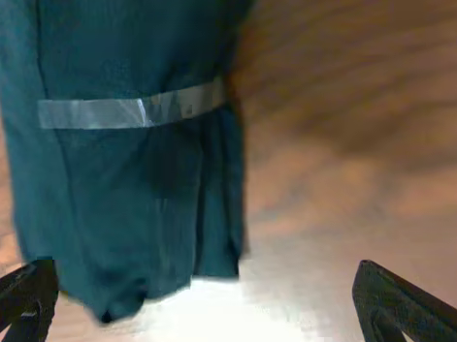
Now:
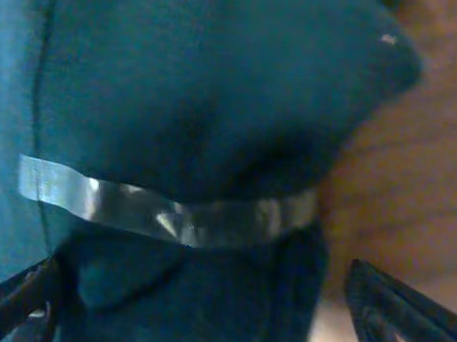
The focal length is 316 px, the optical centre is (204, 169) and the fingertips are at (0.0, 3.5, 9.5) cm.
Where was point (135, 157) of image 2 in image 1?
[106, 80]
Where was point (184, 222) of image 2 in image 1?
[144, 111]
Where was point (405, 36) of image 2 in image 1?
out of view
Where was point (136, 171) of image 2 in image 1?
[108, 88]
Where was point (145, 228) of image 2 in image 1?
[121, 123]
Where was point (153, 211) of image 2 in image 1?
[124, 110]
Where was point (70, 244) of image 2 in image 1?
[77, 153]
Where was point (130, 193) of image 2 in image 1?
[108, 103]
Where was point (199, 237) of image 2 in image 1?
[154, 119]
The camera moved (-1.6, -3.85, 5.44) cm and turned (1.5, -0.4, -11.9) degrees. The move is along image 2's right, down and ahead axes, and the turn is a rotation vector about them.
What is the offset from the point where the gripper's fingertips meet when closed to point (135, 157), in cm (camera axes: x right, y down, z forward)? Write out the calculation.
Same point in image 1: (106, 80)
Lens distortion: small
Without the rotation = (106, 80) rotated by (-1.5, 0.4, 11.9) degrees = (129, 71)
Parallax in y = 71 - 157 = -86 px
Pixels from centre = 71 - 169 = -98 px
Depth = (focal length · move down - pixels from centre · move ahead) / parallax = (316 · (-3.85) - (-98) · 5.44) / (-86) = (-1216.6 - (-533.12)) / (-86) = -683.48 / (-86) = 7.9 cm
Right of the camera = (x - centre x) · depth / focal length = (135 - 204) · 7.9 / 316 = -1.7 cm
Down from the camera = (y - centre y) · depth / focal length = (157 - 169) · 7.9 / 316 = -0.3 cm
Offset = (right, down, depth) - fingertips = (-1.7, -0.3, 7.9) - (0.0, 3.5, 9.5) = (-1.7, -3.8, -1.6) cm
If I closed now, would that point be between the fingertips? no
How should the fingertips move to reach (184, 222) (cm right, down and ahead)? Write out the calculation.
Same point in image 1: (144, 111)
Lens distortion: small
Without the rotation = (144, 111) rotated by (-1.5, 0.4, 11.9) degrees = (159, 109)
Parallax in y = 109 - 222 = -113 px
Pixels from centre = 109 - 169 = -60 px
Depth = (focal length · move down - pixels from centre · move ahead) / parallax = (316 · (-3.85) - (-60) · 5.44) / (-113) = (-1216.6 - (-326.4)) / (-113) = -890.2 / (-113) = 7.9 cm
Right of the camera = (x - centre x) · depth / focal length = (184 - 204) · 7.9 / 316 = -0.5 cm
Down from the camera = (y - centre y) · depth / focal length = (222 - 169) · 7.9 / 316 = 1.3 cm
Offset = (right, down, depth) - fingertips = (-0.5, 1.3, 7.9) - (0.0, 3.5, 9.5) = (-0.5, -2.2, -1.6) cm
If I closed now, would that point be between the fingertips? no
